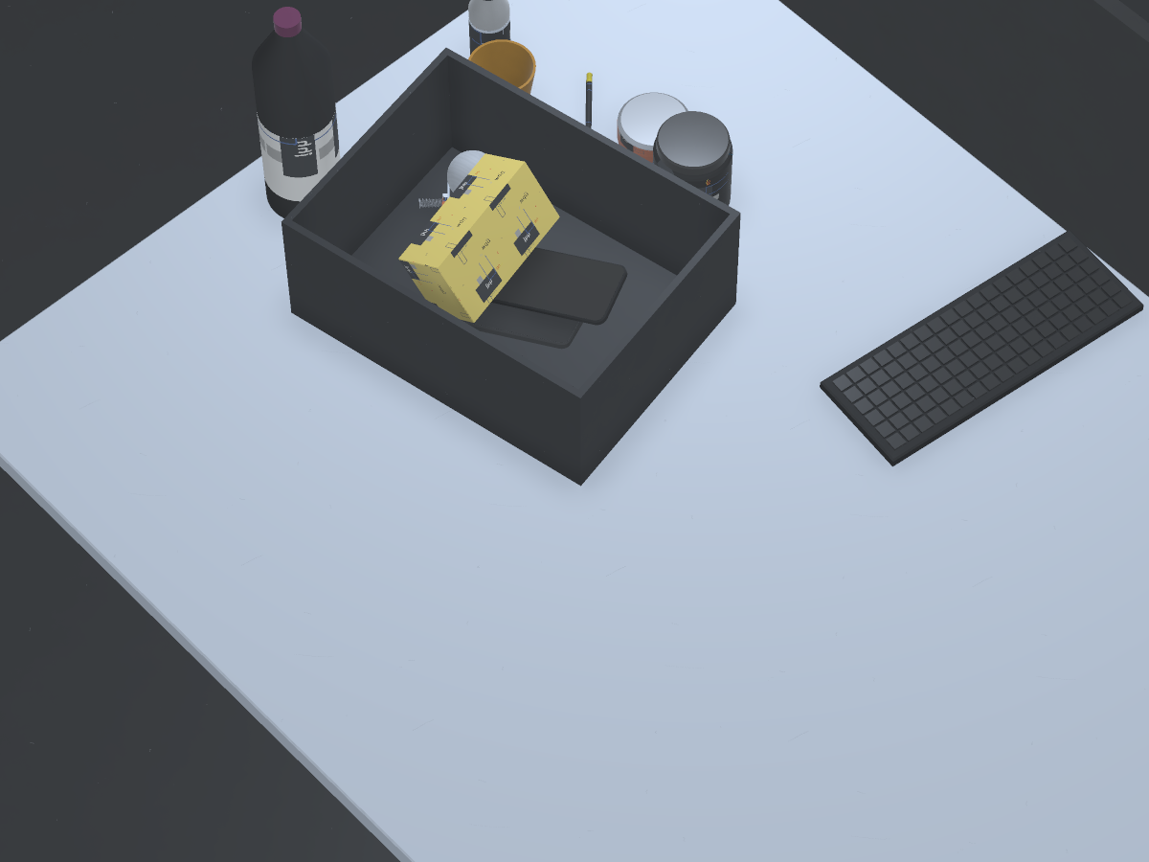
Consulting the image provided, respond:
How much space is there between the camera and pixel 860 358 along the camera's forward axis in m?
4.31

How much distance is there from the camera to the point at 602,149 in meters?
4.29

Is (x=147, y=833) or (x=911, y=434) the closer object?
(x=911, y=434)

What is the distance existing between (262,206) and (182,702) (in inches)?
34.20

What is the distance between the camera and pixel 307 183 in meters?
4.37

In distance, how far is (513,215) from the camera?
13.769 feet

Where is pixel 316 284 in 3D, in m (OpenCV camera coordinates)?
(-0.284, -0.161, 4.278)

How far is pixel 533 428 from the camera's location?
4.21m

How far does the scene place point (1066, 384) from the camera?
169.50 inches

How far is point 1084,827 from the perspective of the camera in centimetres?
399.9

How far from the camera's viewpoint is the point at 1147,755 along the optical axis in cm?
404.5

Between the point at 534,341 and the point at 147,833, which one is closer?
the point at 534,341

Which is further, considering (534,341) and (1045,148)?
(1045,148)

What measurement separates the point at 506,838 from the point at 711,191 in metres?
0.82

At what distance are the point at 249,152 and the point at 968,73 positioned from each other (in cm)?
138.9

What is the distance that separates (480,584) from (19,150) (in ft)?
5.41

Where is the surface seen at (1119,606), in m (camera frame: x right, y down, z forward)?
(0.582, 0.188, 4.145)
